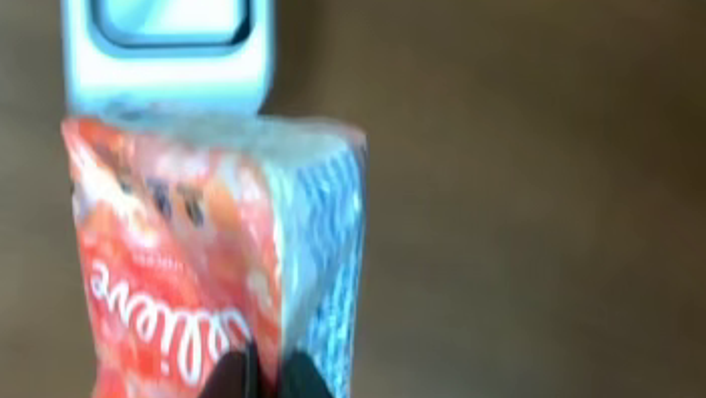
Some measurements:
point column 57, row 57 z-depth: 13 inches.
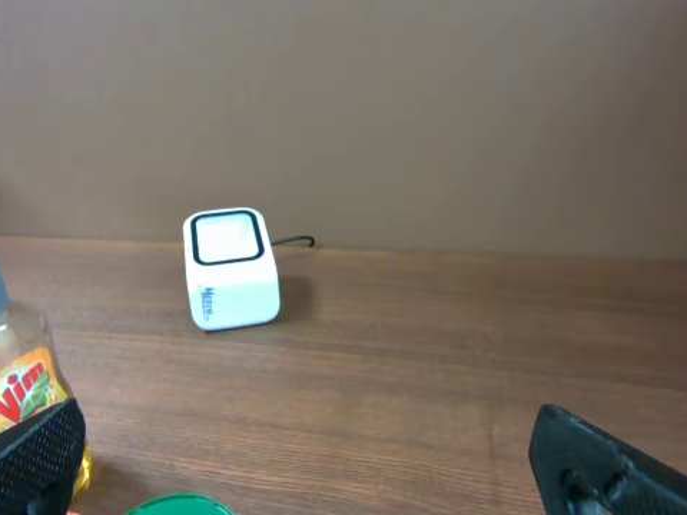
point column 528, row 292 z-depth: 22 inches.
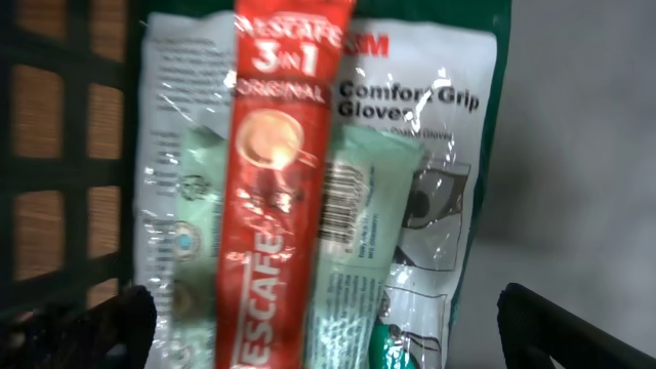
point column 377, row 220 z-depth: 4 inches.
